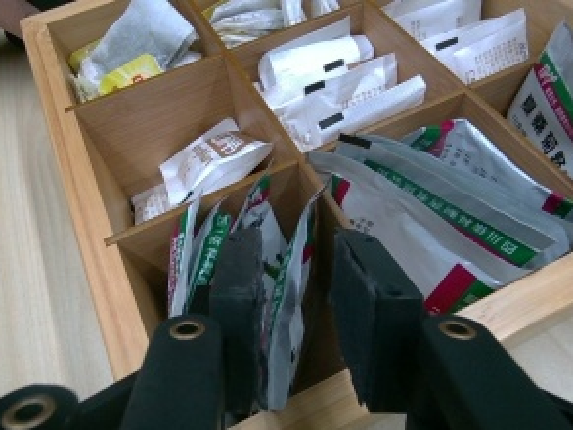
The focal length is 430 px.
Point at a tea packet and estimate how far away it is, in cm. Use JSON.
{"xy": [221, 157], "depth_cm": 17.0}
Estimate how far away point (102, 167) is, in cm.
18.3
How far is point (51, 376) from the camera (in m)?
0.19
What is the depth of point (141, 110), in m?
0.19
